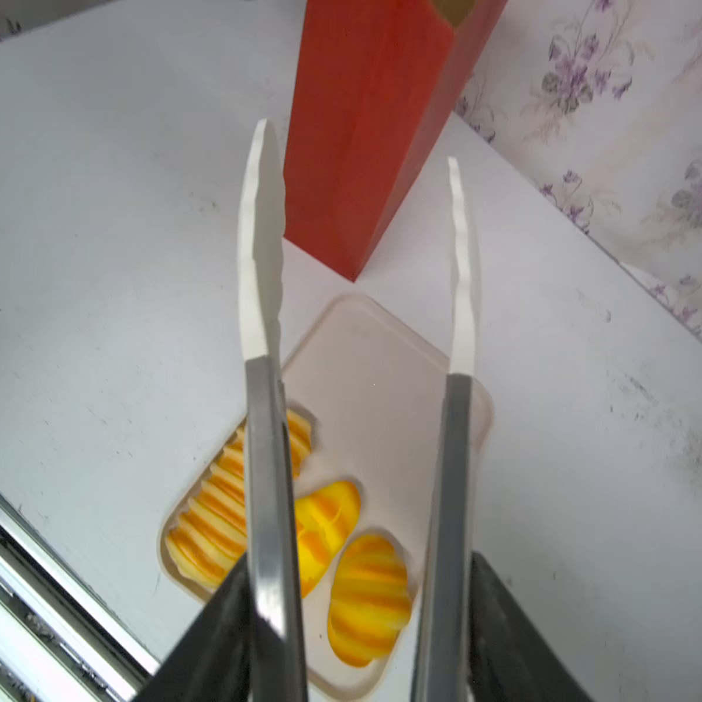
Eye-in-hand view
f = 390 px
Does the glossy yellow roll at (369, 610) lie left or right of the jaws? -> Right
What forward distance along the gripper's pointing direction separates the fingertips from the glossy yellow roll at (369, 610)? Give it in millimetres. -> 131 millimetres
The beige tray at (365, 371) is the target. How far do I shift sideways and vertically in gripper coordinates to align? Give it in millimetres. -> Right 9 millimetres / down 125 millimetres
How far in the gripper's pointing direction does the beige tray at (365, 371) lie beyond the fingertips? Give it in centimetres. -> 31.2 centimetres
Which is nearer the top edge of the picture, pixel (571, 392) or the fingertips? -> Pixel (571, 392)
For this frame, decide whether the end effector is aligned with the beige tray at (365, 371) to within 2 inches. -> No
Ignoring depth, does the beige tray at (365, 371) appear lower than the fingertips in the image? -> No
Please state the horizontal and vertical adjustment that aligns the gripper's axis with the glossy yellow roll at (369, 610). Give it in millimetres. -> Right 10 millimetres / down 225 millimetres
